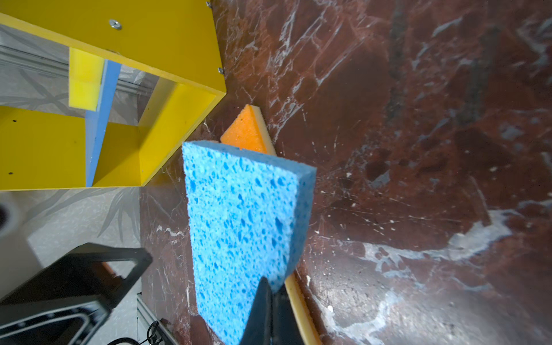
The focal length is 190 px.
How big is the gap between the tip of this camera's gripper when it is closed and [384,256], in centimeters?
10.8

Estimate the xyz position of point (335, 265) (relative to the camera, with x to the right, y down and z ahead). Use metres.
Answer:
(0.062, 0.079, 0.179)

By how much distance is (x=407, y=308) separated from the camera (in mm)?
141

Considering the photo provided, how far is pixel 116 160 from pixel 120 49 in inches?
19.93

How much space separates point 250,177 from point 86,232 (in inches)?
32.72

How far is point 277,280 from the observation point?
83 mm

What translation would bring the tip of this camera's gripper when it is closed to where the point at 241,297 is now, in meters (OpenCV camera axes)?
(-0.013, 0.011, 0.009)

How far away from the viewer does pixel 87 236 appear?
2.093 feet

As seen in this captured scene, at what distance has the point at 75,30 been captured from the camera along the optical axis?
18.7 cm

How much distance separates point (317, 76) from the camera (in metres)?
0.19

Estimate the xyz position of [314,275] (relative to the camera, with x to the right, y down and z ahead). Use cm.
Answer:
(4.6, 9.5, 19.4)

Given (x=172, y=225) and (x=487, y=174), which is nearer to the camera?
(x=487, y=174)

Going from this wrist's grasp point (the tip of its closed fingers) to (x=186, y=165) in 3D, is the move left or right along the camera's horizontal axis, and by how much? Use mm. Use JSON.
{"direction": "left", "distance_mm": 47}

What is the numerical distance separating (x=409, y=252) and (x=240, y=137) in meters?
0.20

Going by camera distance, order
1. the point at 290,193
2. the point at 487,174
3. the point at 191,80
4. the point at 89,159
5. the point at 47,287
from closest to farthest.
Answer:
the point at 290,193 < the point at 487,174 < the point at 47,287 < the point at 191,80 < the point at 89,159

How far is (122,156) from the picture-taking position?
616 millimetres

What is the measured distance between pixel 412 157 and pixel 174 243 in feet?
1.58

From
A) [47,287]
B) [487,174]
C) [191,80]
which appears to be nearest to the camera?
[487,174]

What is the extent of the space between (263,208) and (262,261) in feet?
0.08

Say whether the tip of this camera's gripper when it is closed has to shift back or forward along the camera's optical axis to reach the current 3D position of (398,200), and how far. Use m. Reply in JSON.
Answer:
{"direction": "forward", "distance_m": 0.051}

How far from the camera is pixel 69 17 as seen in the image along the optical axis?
0.19 m

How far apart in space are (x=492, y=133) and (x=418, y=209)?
5.7 cm

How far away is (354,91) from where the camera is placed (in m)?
0.17

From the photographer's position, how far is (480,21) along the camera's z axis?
117 mm

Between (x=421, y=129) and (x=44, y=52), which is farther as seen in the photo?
(x=44, y=52)

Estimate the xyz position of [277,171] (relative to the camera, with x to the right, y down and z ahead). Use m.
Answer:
(0.003, -0.001, 0.073)
